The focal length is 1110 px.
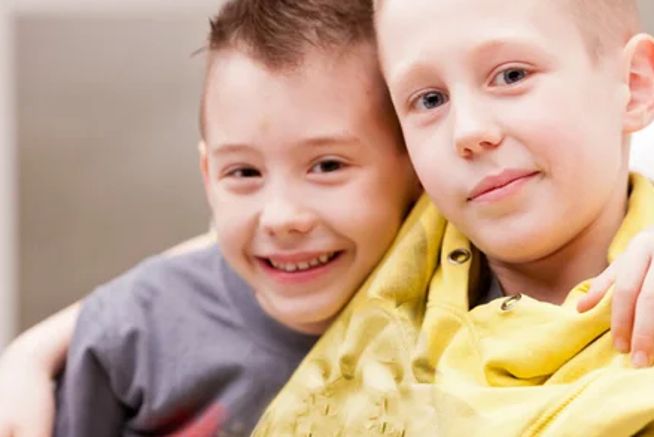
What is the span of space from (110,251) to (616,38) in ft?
6.09

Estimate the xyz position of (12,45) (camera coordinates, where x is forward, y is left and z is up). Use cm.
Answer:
(237, 68, 37)

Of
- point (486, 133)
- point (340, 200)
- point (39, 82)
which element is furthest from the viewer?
point (39, 82)

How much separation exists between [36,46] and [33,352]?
4.58 feet

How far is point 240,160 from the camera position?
104cm

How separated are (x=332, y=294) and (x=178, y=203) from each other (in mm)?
1611

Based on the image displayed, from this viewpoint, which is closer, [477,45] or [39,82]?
[477,45]

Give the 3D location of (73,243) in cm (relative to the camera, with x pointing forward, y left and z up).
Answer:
(256, 59, -6)

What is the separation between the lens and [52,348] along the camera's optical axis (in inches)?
47.4

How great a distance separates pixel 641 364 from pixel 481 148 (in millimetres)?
207

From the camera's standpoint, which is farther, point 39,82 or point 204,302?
point 39,82

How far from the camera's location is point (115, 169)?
2.54 meters

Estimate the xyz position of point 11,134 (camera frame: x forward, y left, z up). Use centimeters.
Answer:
(236, 68, 18)

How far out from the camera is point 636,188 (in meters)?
0.97

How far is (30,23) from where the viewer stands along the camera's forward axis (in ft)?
7.90

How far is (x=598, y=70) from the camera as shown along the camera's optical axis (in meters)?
0.89

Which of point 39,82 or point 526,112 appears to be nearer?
point 526,112

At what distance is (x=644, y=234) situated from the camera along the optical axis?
0.84 meters

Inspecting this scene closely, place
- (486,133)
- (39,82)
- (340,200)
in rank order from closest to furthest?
1. (486,133)
2. (340,200)
3. (39,82)

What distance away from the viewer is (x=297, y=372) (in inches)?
40.3

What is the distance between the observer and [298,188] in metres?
1.02

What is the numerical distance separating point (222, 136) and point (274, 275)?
14cm

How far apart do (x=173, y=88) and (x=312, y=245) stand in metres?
1.60
